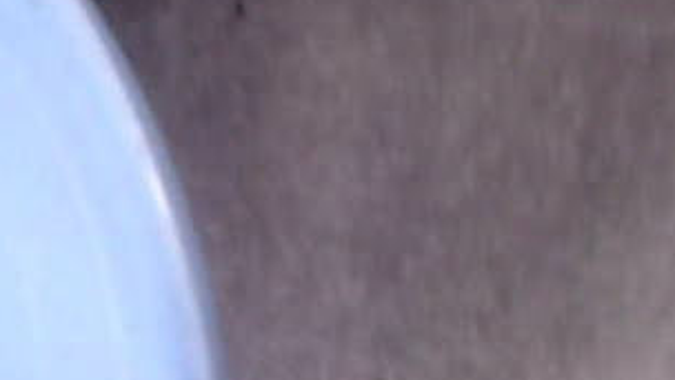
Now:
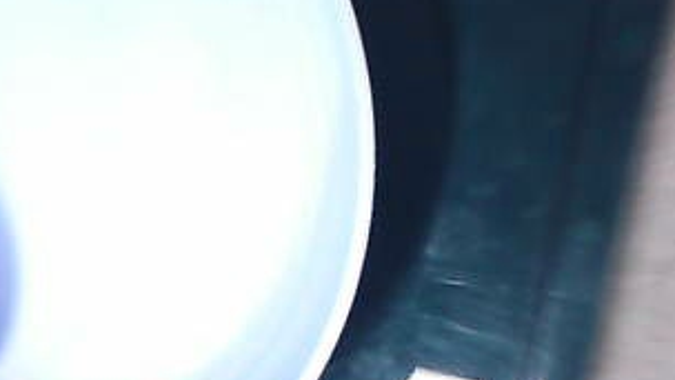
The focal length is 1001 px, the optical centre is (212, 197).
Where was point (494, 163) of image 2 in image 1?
out of view
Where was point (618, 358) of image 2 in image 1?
out of view
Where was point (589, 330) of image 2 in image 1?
out of view
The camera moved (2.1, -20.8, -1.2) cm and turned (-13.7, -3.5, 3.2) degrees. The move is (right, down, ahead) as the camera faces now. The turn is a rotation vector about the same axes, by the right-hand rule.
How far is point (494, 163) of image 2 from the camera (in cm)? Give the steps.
In image 1: out of view, so can't triangulate
Estimated depth ≈ 22.2 cm
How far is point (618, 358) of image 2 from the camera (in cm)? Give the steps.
In image 1: out of view, so can't triangulate
Estimated depth ≈ 21.9 cm
